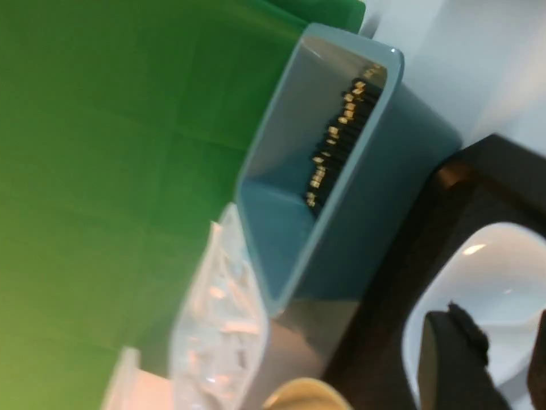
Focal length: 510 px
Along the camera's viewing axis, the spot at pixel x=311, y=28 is 58 cm out.
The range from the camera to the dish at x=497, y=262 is 29 cm.
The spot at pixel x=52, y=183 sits 64 cm from the camera.
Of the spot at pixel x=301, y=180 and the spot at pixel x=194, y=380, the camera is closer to the spot at pixel x=194, y=380.
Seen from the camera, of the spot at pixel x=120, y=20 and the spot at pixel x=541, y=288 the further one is the spot at pixel x=120, y=20.
